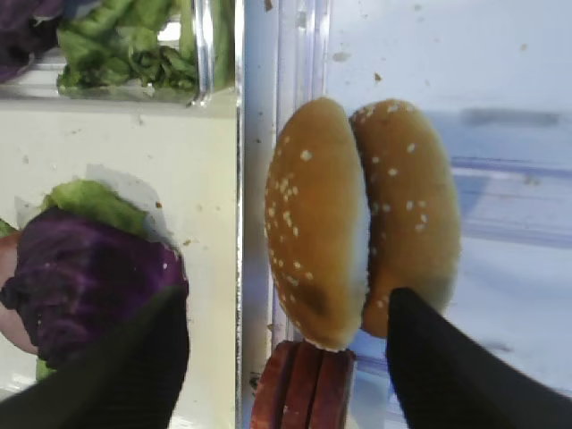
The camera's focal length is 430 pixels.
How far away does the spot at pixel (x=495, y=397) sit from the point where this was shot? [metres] about 0.069 metres
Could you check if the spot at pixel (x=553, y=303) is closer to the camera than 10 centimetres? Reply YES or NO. NO
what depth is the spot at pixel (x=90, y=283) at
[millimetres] about 214 millimetres
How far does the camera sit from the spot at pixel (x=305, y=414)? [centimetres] about 18.7 centimetres
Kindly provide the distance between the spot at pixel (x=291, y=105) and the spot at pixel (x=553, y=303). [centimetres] about 15.3 centimetres
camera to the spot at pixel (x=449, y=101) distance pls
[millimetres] about 193 millimetres
